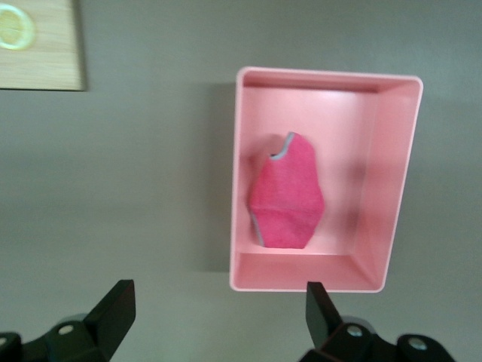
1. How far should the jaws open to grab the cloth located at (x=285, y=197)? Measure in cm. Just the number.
11.8
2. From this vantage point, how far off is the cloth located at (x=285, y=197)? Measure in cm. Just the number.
46.7
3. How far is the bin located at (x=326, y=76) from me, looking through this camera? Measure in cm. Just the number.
39.3
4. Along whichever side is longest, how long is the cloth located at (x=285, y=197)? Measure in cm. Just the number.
19.0
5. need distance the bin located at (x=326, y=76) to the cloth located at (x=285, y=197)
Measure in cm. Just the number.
18.9
